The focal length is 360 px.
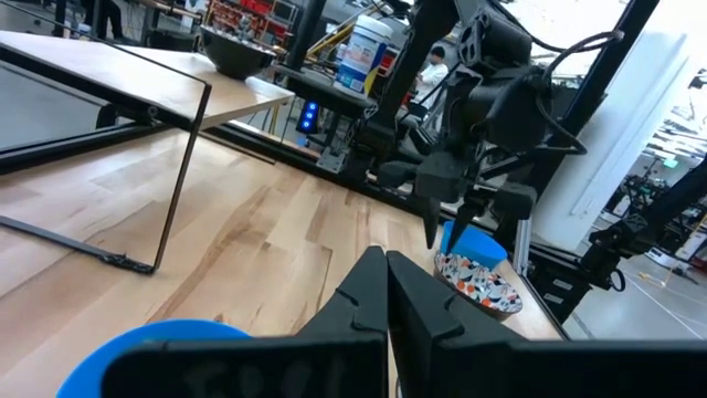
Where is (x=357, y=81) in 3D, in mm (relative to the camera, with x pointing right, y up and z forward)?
(3, 561, 1662)

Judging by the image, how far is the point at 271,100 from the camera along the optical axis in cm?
63.9

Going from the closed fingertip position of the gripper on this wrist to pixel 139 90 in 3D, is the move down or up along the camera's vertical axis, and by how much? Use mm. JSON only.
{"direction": "up", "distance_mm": 122}

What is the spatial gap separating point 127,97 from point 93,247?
0.173 m

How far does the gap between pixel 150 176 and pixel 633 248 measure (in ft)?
3.028

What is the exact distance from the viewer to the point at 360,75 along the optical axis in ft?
5.420

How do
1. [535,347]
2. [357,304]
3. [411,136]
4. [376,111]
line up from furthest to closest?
1. [411,136]
2. [376,111]
3. [357,304]
4. [535,347]

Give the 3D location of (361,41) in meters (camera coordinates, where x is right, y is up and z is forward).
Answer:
(0.023, 0.714, 1.586)

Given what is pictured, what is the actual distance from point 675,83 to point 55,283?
133.95 inches

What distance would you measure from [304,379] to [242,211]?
576mm

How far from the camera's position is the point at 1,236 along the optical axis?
0.343 meters

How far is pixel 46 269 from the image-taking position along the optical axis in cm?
33.3

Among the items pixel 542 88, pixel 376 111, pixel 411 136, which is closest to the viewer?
pixel 542 88

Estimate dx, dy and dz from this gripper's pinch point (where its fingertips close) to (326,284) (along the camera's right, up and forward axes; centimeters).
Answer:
(-5.1, -9.3, 37.6)

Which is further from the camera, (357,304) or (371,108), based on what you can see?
(371,108)

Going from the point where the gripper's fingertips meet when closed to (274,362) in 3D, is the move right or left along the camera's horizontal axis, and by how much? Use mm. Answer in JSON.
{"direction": "left", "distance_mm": 18}

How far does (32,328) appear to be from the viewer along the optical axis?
27.9cm

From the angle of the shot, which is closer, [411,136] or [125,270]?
[125,270]

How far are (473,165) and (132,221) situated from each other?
41.8 centimetres

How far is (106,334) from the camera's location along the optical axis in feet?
0.979

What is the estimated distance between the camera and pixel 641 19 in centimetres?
60.2

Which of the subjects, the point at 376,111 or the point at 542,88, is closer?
the point at 542,88

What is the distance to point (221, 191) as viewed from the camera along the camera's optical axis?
0.624 m

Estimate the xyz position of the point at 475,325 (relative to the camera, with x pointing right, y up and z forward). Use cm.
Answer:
(2.1, -2.2, 6.3)

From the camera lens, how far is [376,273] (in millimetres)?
87

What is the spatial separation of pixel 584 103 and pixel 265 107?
582 mm

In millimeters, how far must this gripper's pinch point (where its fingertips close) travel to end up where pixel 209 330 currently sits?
193
